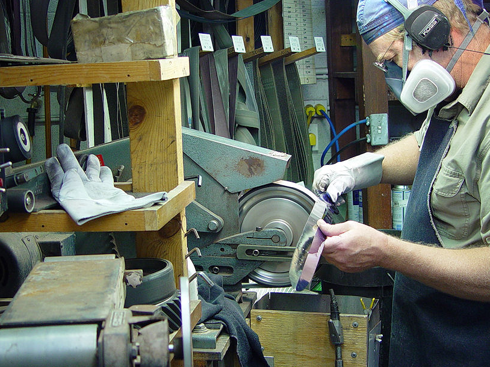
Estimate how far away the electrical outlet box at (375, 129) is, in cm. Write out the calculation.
Edges: (377, 113), (377, 146)
Physical span ≈ 17.8 cm
Span in pixels = 146 − 113 = 33 px
Focal length ≈ 580 px
Distance = focal length × physical span / span in pixels = 580 × 17.8 / 33 = 312.8 cm
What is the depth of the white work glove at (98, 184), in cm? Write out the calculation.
Edges: (60, 144), (166, 200)
Physical span ≈ 26.6 cm
Span in pixels = √((166 − 60)² + (200 − 144)²) = 120 px
Distance = focal length × physical span / span in pixels = 580 × 26.6 / 120 = 128.6 cm
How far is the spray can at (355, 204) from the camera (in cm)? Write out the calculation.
Edges: (355, 190), (356, 221)
Physical span ≈ 21.9 cm
Span in pixels = √((356 − 355)² + (221 − 190)²) = 31 px
Distance = focal length × physical span / span in pixels = 580 × 21.9 / 31 = 409.7 cm
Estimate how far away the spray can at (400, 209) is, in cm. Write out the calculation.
Edges: (403, 185), (393, 228)
Physical span ≈ 25.1 cm
Span in pixels = √((403 − 393)² + (228 − 185)²) = 44 px
Distance = focal length × physical span / span in pixels = 580 × 25.1 / 44 = 330.9 cm
